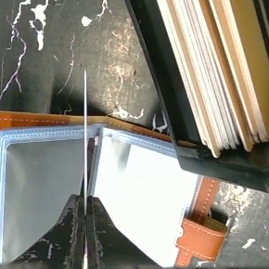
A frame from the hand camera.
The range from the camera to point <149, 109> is 219 mm.
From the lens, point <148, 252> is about 227 mm away.
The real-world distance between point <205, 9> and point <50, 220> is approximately 143 mm.
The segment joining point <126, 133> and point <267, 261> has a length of 116 mm.
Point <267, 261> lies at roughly 224 mm from the camera.
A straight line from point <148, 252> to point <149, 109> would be 89 mm long.
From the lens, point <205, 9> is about 144 mm away.
